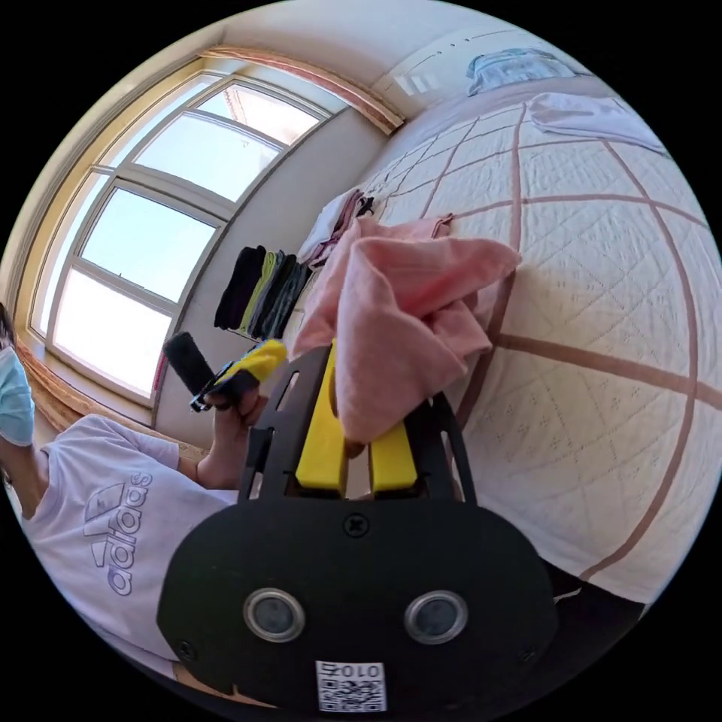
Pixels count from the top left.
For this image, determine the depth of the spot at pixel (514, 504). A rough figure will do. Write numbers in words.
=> thirteen centimetres
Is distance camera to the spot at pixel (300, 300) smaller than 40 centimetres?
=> no
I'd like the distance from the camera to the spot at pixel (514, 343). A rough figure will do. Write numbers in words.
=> sixteen centimetres
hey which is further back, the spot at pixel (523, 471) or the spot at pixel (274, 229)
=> the spot at pixel (274, 229)
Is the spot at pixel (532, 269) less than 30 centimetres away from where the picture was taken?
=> yes
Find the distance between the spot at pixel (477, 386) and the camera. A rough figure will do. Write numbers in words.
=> eighteen centimetres
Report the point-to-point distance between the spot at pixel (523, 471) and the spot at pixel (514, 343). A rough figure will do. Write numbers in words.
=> eleven centimetres
